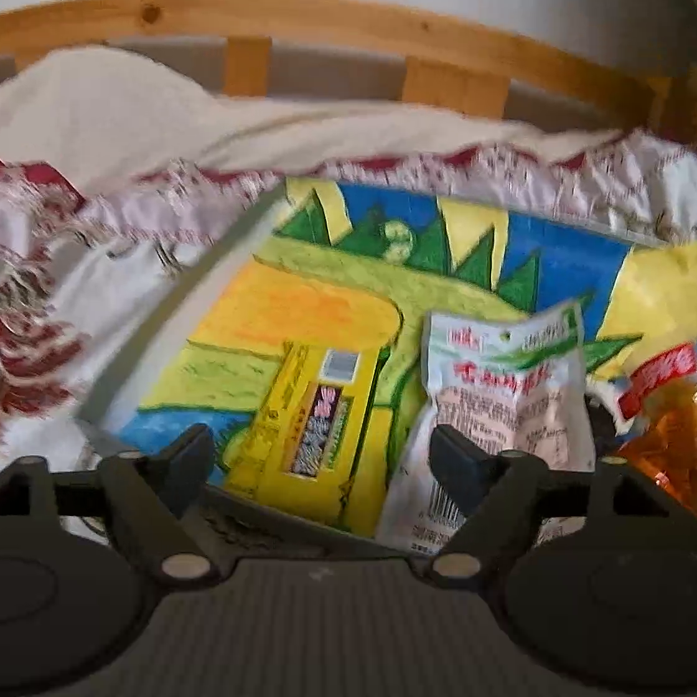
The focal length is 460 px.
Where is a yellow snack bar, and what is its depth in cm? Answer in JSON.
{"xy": [295, 457], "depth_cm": 19.2}
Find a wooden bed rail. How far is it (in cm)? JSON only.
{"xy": [462, 66], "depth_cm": 42.2}
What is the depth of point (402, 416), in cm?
21.9
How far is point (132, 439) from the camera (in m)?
0.211
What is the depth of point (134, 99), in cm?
37.4
